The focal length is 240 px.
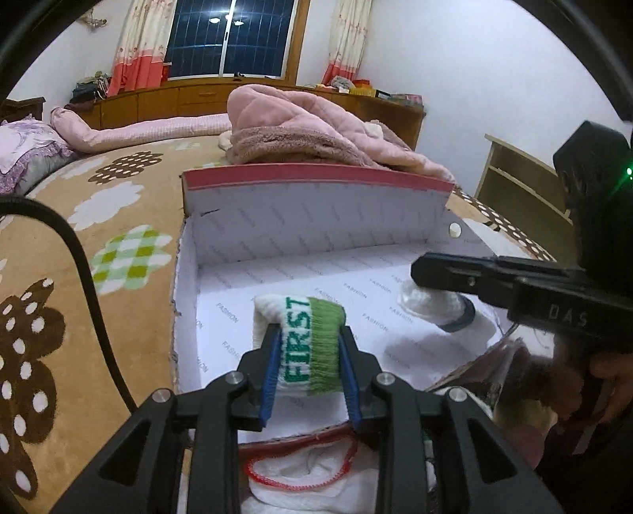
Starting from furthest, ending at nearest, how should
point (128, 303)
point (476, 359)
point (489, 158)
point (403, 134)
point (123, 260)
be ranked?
point (403, 134)
point (489, 158)
point (123, 260)
point (128, 303)
point (476, 359)

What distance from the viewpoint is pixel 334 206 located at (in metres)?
0.216

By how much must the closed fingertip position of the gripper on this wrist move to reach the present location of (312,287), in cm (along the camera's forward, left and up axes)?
(7.6, -0.6, 2.0)

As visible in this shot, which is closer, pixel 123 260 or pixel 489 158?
pixel 123 260

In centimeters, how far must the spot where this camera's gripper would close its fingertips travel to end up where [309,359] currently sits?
2.7

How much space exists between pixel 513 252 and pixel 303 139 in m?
0.458

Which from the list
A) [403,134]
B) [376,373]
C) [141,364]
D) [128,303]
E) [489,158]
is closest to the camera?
[376,373]

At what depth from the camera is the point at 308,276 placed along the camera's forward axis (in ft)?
0.711

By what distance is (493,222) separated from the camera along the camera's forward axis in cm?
45.3

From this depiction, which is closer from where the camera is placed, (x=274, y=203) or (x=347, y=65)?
(x=274, y=203)

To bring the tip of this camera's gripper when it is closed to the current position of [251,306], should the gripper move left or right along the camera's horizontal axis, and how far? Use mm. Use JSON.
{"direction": "left", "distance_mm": 41}

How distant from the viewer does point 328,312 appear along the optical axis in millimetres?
122

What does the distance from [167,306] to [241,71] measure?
2.877m

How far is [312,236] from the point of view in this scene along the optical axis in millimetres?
232

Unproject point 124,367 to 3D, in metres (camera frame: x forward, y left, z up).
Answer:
(0.123, 0.125, -0.067)

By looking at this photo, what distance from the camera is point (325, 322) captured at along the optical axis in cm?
11.7

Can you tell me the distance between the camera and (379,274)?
23.0 cm

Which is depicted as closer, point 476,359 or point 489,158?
point 476,359

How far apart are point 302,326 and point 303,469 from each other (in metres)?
0.070

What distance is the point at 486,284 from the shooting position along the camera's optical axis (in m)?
0.098

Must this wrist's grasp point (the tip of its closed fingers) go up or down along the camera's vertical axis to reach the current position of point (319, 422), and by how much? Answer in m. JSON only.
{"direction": "down", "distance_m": 0.055}

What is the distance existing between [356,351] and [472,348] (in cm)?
14.7

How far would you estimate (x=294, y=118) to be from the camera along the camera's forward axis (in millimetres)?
399

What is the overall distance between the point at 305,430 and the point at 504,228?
2.032 feet

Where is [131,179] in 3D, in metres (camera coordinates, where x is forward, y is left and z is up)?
(0.395, 0.374, 0.195)

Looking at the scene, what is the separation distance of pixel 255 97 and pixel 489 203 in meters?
1.388

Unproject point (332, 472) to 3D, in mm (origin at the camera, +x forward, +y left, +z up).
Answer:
(80, -12, -91)
